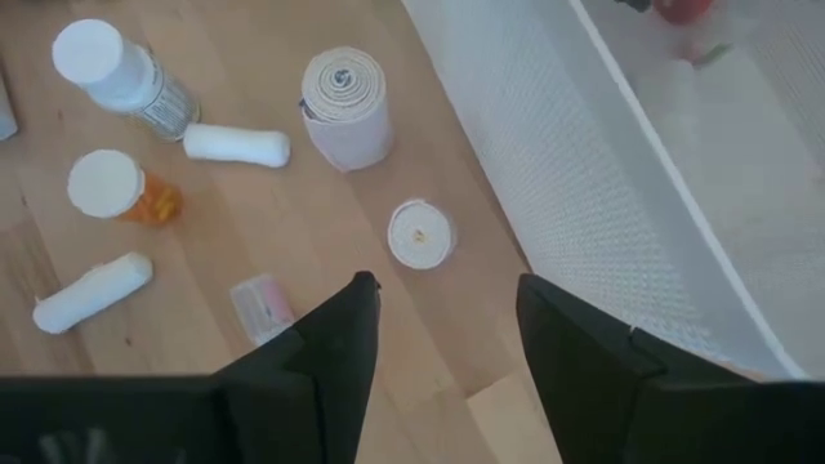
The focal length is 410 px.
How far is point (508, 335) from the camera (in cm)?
32.3
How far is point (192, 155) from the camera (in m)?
0.33
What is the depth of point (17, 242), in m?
0.33
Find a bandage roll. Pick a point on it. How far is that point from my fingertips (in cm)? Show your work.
Where the fingertips would meet: pixel (450, 301), depth: about 10.9 cm
Bandage roll: pixel (344, 106), depth: about 24.8 cm
Forward = object depth - fingertip depth = 24.8 - 10.9 = 13.9 cm
Right of the fingertips: about -5.0 cm
Down from the fingertips: about -9.3 cm
Total distance = sqrt(forward^2 + right^2 + down^2) = sqrt(13.9^2 + (-5.0)^2 + (-9.3)^2) = 17.5 cm
